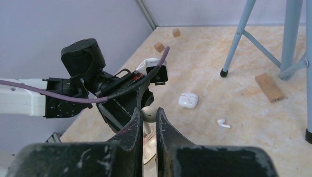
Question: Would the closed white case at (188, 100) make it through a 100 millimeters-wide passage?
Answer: Yes.

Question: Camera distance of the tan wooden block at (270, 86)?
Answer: Roughly 362 millimeters.

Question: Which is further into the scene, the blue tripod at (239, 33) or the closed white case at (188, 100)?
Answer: The closed white case.

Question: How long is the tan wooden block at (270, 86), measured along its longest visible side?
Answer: Roughly 76 millimeters.

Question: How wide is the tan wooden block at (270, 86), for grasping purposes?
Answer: Roughly 32 millimeters.

